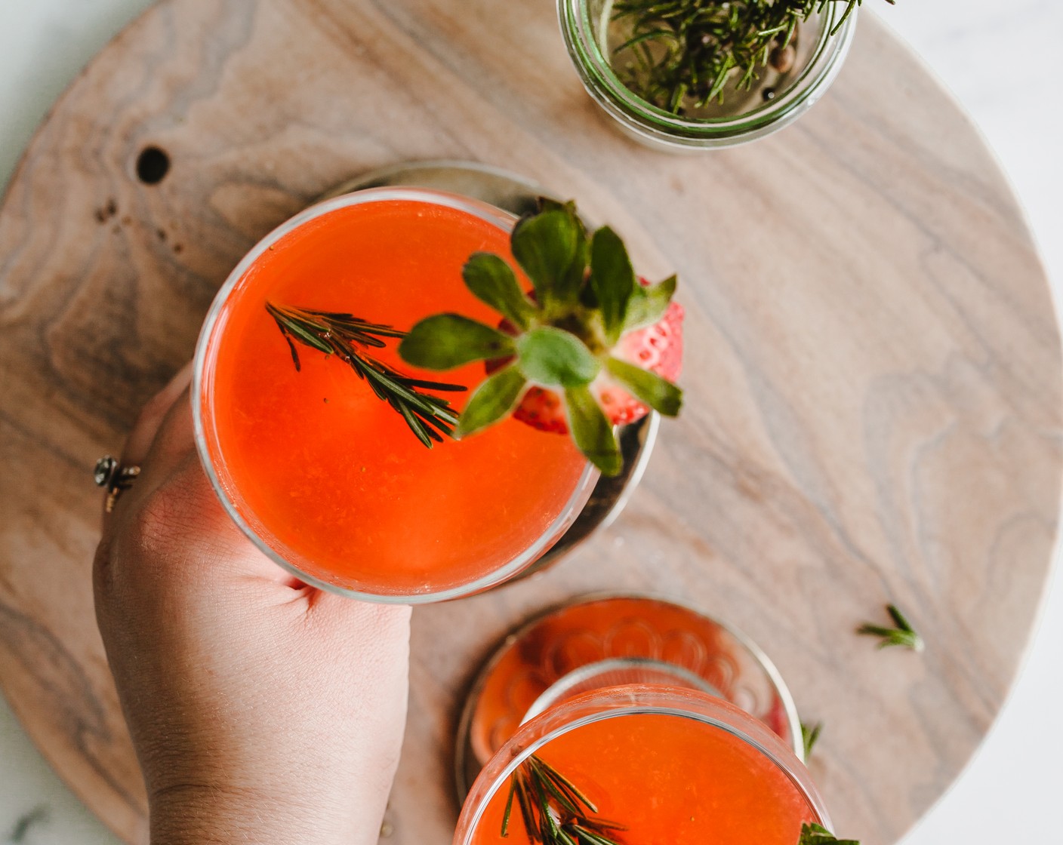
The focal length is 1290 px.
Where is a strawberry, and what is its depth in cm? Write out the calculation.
Position in the image: (562, 337)
Opposite edges: (422, 320), (679, 367)
Apparent span = sqrt((679 - 422)^2 + (367 - 320)^2) = 261 px
True span: about 5.0 cm
Distance = focal length * true span / apparent span = 1290 * 5.0 / 261 = 24.7 cm
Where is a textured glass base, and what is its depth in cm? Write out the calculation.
Position in the image: (614, 659)
Opposite edges: (473, 684), (763, 656)
Apparent span = sqrt((763 - 473)^2 + (684 - 656)^2) = 291 px
True span: about 8.2 cm
Distance = focal length * true span / apparent span = 1290 * 8.2 / 291 = 36.4 cm
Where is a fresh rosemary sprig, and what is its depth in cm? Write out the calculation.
Position in the image: (368, 368)
Opposite edges: (268, 302), (453, 425)
Apparent span = sqrt((453 - 268)^2 + (425 - 302)^2) = 222 px
True span: about 4.8 cm
Distance = focal length * true span / apparent span = 1290 * 4.8 / 222 = 27.9 cm
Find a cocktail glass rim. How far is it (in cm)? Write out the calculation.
Position in the image: (204, 438)
Opposite edges: (287, 221), (450, 597)
Apparent span = sqrt((450 - 287)^2 + (597 - 221)^2) = 410 px
True span: about 9.2 cm
Distance = focal length * true span / apparent span = 1290 * 9.2 / 410 = 28.9 cm
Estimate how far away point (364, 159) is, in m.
0.359
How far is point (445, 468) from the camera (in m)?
0.283
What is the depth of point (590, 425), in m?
0.250
